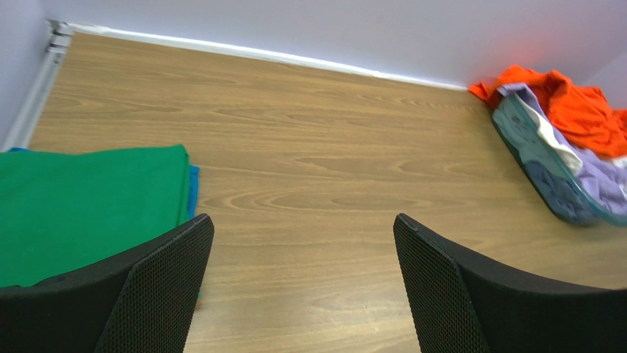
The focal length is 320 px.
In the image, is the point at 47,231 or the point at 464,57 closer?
the point at 47,231

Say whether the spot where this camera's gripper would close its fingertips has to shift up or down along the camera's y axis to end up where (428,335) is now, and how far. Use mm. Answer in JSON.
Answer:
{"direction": "down", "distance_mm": 33}

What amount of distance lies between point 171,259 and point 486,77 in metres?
0.856

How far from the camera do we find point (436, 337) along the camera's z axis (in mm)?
99

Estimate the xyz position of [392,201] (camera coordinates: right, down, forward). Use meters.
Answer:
(0.129, 0.034, 0.530)

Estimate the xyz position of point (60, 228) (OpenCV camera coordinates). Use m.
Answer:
(-0.269, 0.051, 0.333)

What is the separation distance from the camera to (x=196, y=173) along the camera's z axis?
442 millimetres

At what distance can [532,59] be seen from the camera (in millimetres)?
738

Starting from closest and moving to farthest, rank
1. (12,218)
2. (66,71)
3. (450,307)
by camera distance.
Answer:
1. (450,307)
2. (12,218)
3. (66,71)

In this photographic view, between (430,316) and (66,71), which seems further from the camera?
(66,71)

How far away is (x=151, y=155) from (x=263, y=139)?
18.0 centimetres

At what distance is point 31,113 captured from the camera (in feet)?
1.428

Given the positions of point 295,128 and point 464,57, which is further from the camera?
point 464,57

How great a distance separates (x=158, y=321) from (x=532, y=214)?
0.695m

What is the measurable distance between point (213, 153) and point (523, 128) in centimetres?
60.8

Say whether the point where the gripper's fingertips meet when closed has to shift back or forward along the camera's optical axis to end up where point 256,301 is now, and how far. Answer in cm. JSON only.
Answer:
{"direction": "forward", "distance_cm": 23.9}

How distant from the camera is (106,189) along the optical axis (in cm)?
35.9

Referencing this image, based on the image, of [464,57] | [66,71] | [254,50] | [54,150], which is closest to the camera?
[54,150]

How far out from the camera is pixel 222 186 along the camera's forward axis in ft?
1.492

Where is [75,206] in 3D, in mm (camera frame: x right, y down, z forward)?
(-263, 28, 345)

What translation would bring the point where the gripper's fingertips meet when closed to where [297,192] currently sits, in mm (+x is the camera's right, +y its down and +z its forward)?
(-22, -1, 336)

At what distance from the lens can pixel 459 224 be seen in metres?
0.544

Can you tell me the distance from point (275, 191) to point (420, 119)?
36.7 centimetres

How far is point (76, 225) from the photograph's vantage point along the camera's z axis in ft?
1.107

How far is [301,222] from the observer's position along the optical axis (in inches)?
18.14

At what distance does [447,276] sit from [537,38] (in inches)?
32.36

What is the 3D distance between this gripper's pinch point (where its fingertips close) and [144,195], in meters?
0.290
